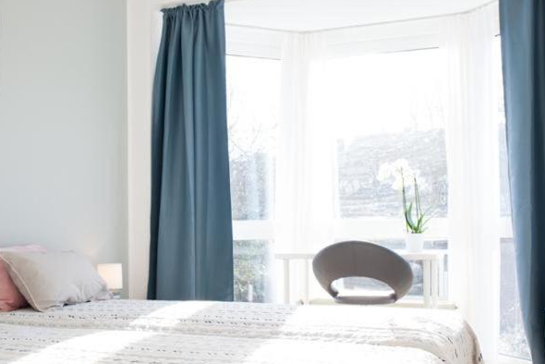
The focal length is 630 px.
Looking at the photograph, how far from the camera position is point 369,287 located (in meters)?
4.55

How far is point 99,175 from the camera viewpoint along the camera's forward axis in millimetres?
3909

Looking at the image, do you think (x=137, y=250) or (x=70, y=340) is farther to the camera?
(x=137, y=250)

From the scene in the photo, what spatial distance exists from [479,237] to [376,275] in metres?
1.05

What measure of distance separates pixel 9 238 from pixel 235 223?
1.89 metres

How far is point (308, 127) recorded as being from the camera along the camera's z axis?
15.6ft

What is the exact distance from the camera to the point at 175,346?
6.09ft

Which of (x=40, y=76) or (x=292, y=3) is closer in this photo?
(x=40, y=76)

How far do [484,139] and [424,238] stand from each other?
0.77m

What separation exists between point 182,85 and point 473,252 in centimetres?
225

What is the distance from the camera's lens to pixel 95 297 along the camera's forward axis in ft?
9.85

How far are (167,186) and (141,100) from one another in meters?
0.63

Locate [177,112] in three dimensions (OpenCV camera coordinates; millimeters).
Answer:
(-645, -471, 4258)

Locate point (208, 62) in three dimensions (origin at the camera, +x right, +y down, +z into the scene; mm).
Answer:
(-435, -799, 4245)

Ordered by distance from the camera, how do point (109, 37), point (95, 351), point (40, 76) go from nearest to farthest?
point (95, 351) < point (40, 76) < point (109, 37)

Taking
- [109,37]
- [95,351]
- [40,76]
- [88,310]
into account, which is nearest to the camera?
[95,351]

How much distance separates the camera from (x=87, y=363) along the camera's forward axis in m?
1.62

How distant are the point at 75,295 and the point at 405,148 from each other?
2.71m

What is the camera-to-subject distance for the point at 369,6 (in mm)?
4403

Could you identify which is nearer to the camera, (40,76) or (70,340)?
(70,340)

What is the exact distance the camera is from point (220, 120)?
4202 mm

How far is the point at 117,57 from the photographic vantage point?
13.8 ft

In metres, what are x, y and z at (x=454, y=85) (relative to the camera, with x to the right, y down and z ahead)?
(1.23, -0.65, 4.44)
